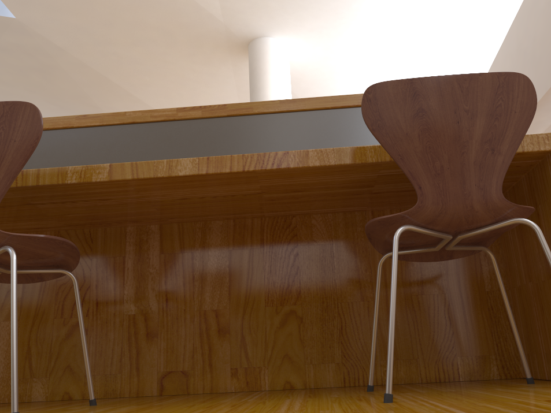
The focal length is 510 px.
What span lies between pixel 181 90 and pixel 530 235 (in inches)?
222

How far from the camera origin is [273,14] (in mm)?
4885

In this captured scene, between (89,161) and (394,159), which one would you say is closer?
(394,159)

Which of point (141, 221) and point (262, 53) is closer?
point (141, 221)

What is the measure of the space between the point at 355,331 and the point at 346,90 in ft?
16.1

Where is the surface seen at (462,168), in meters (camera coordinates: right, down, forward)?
(0.41, -0.08, 1.11)

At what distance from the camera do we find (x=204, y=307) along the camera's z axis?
1677 millimetres

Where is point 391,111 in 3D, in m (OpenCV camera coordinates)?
(0.26, -0.21, 1.15)

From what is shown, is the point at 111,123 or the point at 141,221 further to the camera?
the point at 111,123

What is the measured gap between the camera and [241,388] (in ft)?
5.24

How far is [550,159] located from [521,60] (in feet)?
7.24

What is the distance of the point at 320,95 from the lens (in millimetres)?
6298

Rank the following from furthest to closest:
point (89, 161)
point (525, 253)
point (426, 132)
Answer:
point (89, 161) → point (525, 253) → point (426, 132)

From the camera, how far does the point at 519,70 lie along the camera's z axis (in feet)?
10.5

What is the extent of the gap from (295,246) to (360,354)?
403 millimetres

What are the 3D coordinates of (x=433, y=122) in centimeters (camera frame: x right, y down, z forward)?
(35, -19, 113)

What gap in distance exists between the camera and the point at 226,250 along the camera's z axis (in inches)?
68.0

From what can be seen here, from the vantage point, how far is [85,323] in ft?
5.56

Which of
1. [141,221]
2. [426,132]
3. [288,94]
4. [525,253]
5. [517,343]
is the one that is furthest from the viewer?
[288,94]

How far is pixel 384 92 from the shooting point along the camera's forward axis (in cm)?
116

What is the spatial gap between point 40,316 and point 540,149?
5.23ft

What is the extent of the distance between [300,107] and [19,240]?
109cm

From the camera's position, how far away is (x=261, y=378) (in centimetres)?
160
